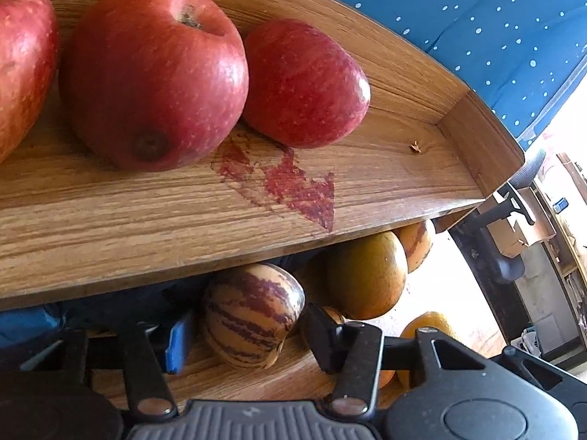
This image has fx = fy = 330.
* **range to the red stain at x=265, y=184 (mm):** 144
* **width across the purple-striped melon at x=252, y=306 (mm):** 40
* **the purple-striped melon at x=252, y=306 to the red stain at x=265, y=184 dist (mm):** 52
